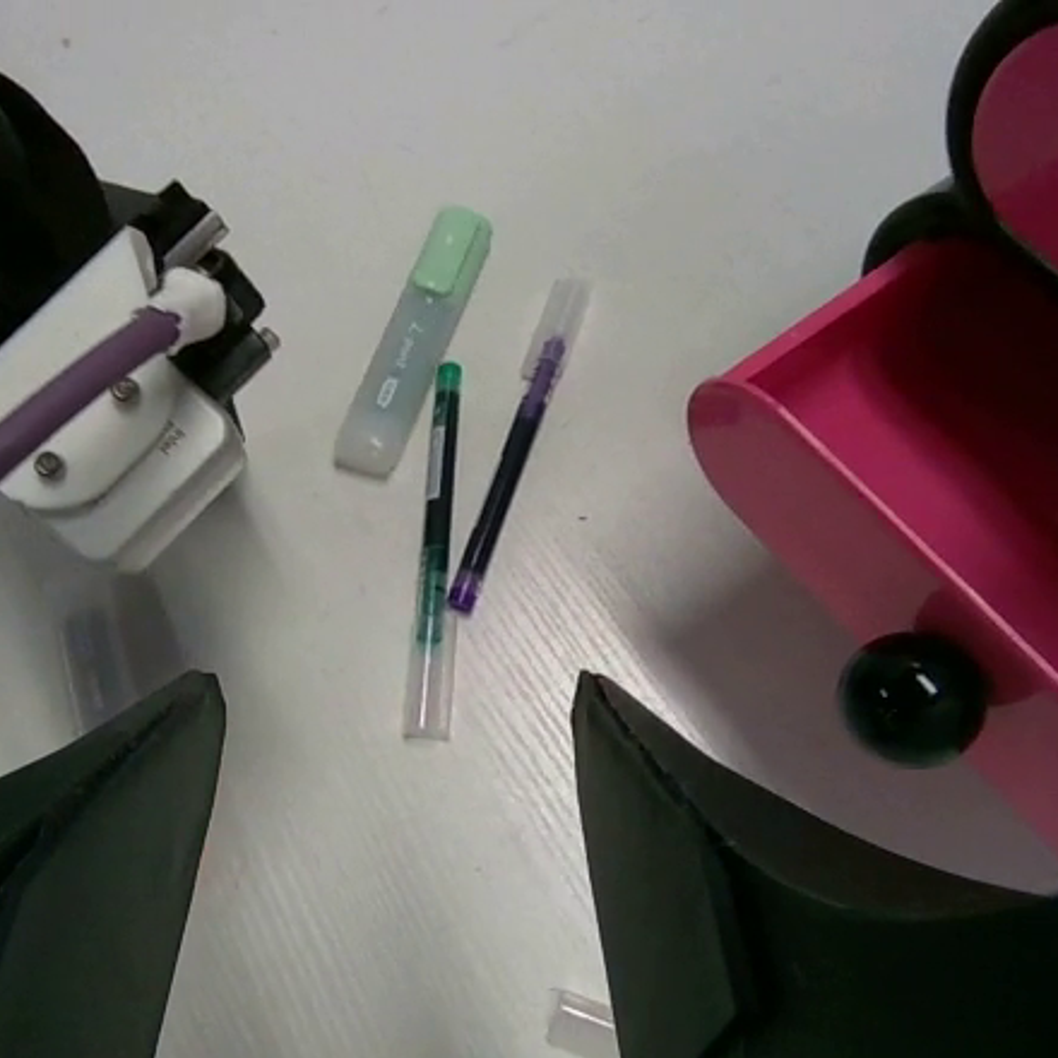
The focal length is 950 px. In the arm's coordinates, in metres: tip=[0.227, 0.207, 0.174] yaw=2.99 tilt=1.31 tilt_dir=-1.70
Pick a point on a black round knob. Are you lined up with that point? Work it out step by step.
Black round knob: at (912, 696)
Going straight down, the gripper lands at: (449, 852)
Error right in the picture ≈ 0.107 m
Error up in the picture ≈ 0.017 m
Picture right, in the arm's axes = (cos(yaw), sin(yaw)) = (cos(2.99), sin(2.99)) = (-0.989, 0.151)
Picture up, in the arm's axes = (-sin(yaw), cos(yaw)) = (-0.151, -0.989)
Move = error right · picture right + error up · picture up = 0.107 · (-0.989, 0.151) + 0.017 · (-0.151, -0.989) = (-0.108, -0.001) m
New position = tip + move = (0.227, 0.207) + (-0.108, -0.001) = (0.119, 0.206) m
Distance to move = √((-0.108)² + (-0.001)²) = 0.108 m
Lined up (within 0.02 m)? 0.108 ≥ 0.02, so no
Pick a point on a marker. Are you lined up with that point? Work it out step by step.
Marker: at (571, 294)
Going straight down, the gripper lands at: (449, 852)
Error right in the picture ≈ 0.048 m
Error up in the picture ≈ 0.214 m
Picture right, in the arm's axes = (cos(yaw), sin(yaw)) = (cos(2.99), sin(2.99)) = (-0.989, 0.151)
Picture up, in the arm's axes = (-sin(yaw), cos(yaw)) = (-0.151, -0.989)
Move = error right · picture right + error up · picture up = 0.048 · (-0.989, 0.151) + 0.214 · (-0.151, -0.989) = (-0.080, -0.204) m
New position = tip + move = (0.227, 0.207) + (-0.080, -0.204) = (0.147, 0.003) m
Distance to move = √((-0.080)² + (-0.204)²) = 0.219 m
Lined up (within 0.02 m)? 0.219 ≥ 0.02, so no
